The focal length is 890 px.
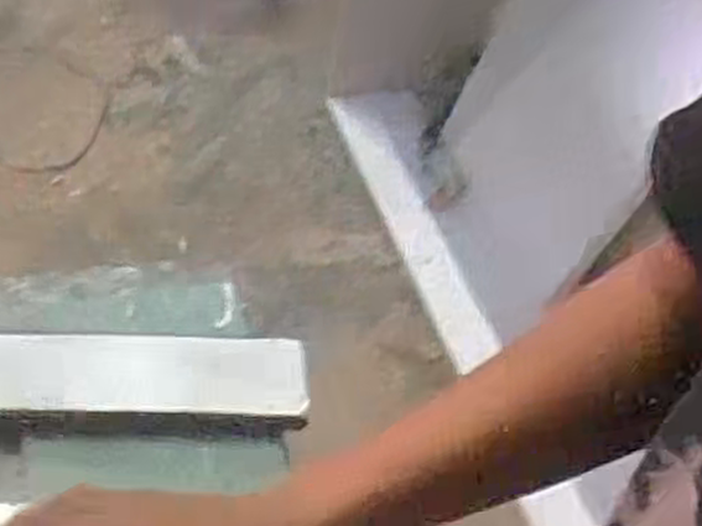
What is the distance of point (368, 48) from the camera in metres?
1.831

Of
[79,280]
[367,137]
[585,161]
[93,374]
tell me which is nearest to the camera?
[93,374]

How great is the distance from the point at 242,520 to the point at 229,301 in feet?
1.112

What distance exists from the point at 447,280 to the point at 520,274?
0.516 ft

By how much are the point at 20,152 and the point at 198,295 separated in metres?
1.439

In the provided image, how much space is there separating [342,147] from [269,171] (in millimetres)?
182

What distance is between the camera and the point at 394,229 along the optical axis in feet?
6.673

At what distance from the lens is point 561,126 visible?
2.090 m

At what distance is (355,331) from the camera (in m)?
1.989

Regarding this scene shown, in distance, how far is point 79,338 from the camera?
24.44 inches

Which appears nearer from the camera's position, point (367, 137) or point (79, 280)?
point (79, 280)

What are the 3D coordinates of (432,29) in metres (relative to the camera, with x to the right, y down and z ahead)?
(0.135, -0.434, 1.845)

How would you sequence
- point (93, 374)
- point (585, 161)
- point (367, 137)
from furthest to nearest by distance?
point (585, 161)
point (367, 137)
point (93, 374)

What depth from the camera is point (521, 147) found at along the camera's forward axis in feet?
6.919

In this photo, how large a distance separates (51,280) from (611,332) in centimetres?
43.6

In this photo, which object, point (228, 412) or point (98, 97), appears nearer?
point (228, 412)

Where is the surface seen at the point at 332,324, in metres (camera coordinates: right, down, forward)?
(-0.047, 0.135, 1.968)

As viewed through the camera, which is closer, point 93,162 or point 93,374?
point 93,374

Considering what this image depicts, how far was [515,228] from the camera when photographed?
208.9 cm

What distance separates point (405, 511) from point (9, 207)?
1.774 m

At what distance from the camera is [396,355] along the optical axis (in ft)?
6.640

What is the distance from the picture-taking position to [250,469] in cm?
60.8

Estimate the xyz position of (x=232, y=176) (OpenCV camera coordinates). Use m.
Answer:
(-0.263, -0.186, 1.969)
